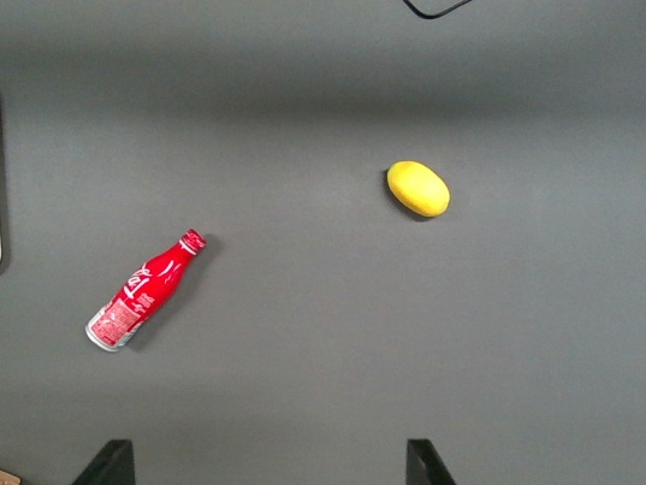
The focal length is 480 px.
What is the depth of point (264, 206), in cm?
58.4
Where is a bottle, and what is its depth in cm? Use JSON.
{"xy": [144, 291], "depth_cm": 55.0}
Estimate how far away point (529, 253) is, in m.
0.59
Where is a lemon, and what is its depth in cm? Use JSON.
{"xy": [418, 188], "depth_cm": 54.0}
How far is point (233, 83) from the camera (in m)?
0.57
